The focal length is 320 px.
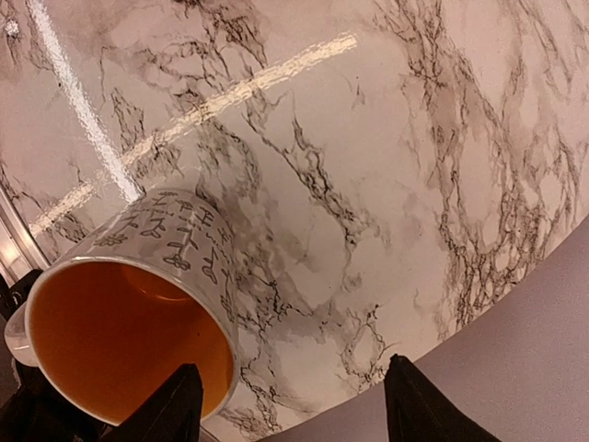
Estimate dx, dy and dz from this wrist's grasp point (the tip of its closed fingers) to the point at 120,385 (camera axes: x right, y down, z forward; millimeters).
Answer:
(-81, 27, 27)

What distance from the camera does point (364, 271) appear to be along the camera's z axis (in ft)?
0.789

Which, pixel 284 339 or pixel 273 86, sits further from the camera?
pixel 284 339

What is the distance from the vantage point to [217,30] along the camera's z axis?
17.6cm

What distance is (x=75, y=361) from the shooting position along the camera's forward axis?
11.1cm

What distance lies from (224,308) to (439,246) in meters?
0.209

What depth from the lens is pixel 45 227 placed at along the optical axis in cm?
18.9

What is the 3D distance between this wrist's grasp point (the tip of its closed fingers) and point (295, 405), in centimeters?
22.1

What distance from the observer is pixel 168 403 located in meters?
0.067

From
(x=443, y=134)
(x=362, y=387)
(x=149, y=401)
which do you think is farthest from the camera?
(x=362, y=387)

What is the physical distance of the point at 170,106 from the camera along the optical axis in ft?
0.608

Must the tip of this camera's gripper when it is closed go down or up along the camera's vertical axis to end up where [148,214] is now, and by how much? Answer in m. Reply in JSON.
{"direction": "up", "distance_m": 0.053}

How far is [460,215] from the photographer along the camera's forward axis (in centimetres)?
24.4

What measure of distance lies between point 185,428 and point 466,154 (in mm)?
260

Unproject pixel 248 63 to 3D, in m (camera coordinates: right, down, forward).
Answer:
(-0.025, -0.100, 0.186)

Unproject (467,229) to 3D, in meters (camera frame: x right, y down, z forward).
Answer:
(0.159, 0.010, 0.249)

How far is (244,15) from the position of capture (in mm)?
176

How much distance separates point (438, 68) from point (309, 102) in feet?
0.356

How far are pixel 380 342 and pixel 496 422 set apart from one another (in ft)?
0.476

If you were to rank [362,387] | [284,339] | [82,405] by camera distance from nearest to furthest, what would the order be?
[82,405] → [284,339] → [362,387]

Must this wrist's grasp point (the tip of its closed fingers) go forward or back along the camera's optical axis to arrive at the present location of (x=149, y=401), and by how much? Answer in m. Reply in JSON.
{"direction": "back", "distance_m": 0.027}

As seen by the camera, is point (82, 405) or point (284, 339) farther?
point (284, 339)

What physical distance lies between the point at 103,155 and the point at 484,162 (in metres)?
0.297

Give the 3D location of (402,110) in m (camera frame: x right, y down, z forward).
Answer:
(0.083, -0.079, 0.211)

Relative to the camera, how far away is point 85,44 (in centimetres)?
16.1

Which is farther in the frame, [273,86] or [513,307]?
[513,307]

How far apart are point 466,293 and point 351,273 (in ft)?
0.433
